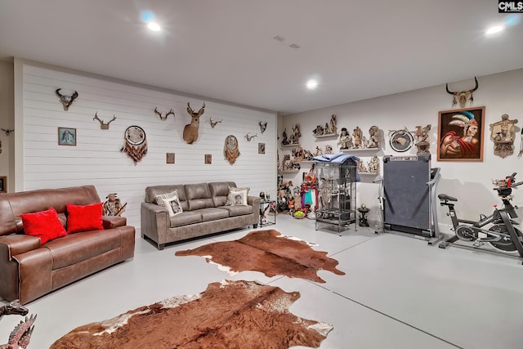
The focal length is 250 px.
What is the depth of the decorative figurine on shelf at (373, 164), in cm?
586.3
